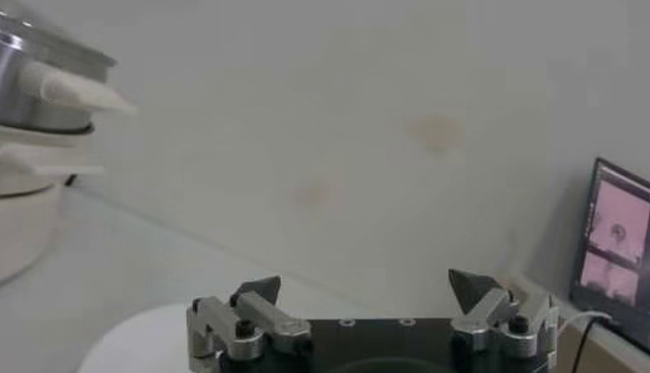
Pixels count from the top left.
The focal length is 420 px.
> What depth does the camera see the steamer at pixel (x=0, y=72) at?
0.287 m
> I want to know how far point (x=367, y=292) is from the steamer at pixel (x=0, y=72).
0.584 m
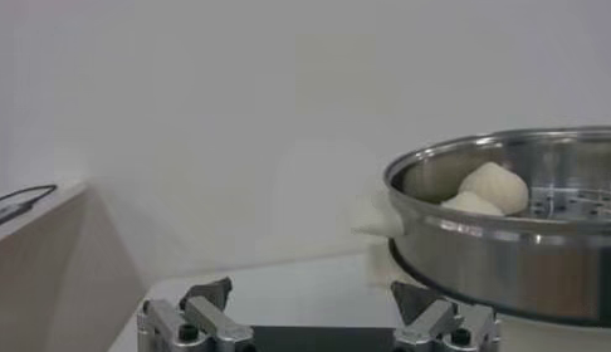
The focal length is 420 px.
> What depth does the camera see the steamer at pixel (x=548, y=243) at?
0.263 m
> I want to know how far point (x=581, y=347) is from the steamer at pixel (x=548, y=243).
0.076 m
